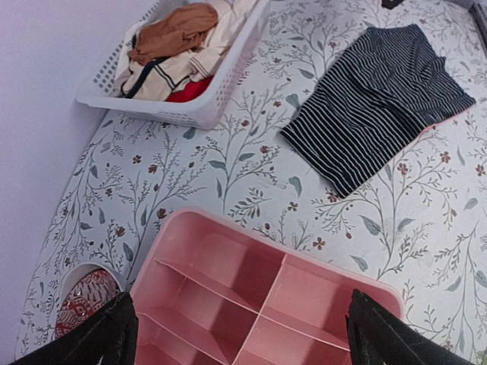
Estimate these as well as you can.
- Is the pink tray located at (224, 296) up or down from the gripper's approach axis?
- The gripper should go down.
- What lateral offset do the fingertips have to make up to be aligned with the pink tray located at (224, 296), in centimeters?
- 1.7cm left, roughly.
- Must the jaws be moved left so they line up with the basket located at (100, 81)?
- Yep.
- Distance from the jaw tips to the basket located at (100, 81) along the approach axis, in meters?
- The basket located at (100, 81): 0.348m.
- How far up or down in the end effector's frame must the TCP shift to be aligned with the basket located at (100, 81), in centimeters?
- It's 7.5cm up in the gripper's frame.
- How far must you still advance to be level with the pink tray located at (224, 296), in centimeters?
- 9.1cm ahead.
